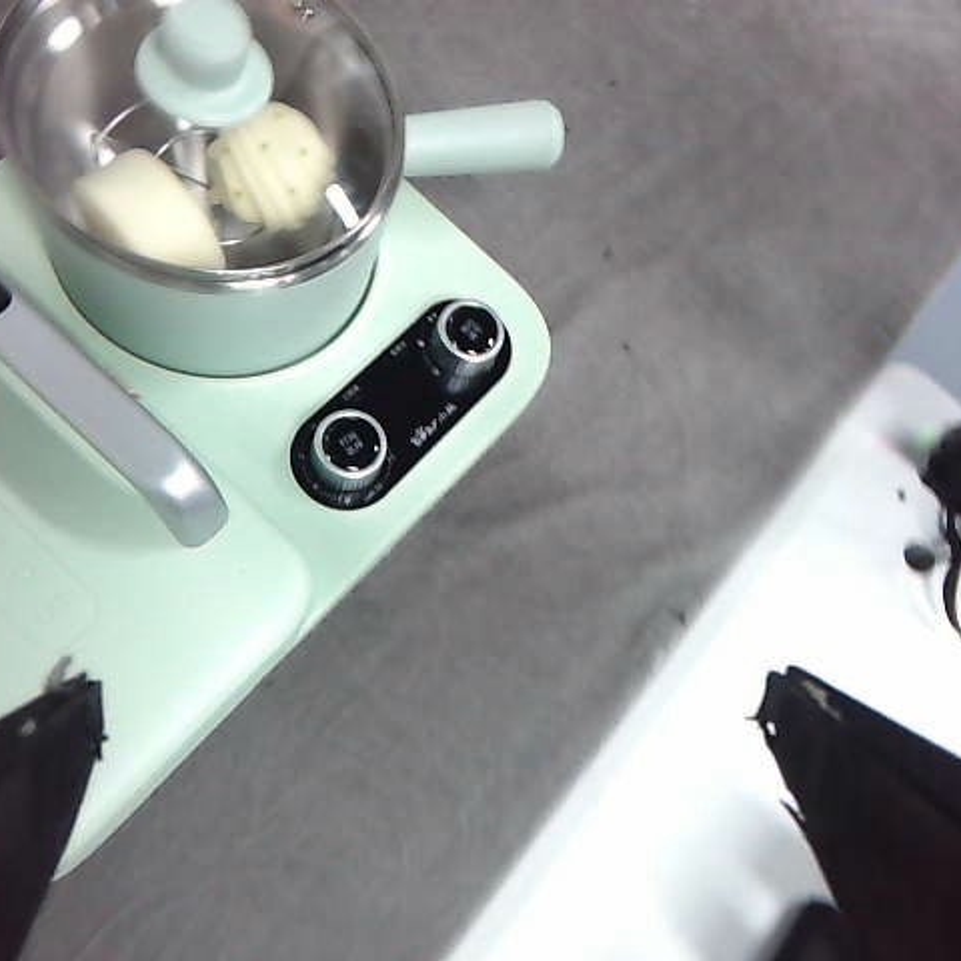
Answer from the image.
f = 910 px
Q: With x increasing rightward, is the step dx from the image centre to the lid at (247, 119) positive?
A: no
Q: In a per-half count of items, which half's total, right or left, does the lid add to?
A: left
